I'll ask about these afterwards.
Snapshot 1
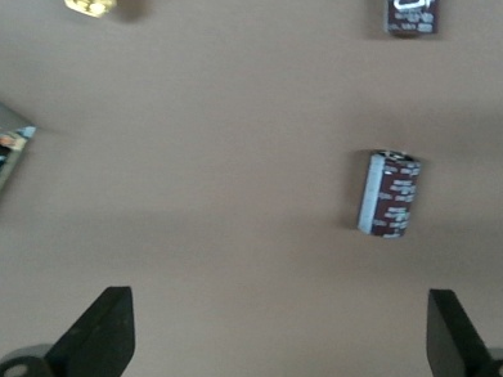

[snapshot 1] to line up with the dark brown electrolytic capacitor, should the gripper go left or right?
right

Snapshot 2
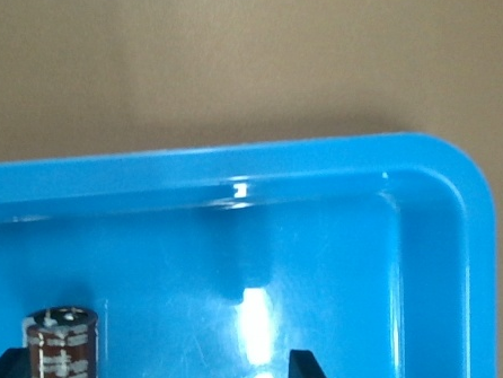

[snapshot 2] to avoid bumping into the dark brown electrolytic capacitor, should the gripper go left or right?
right

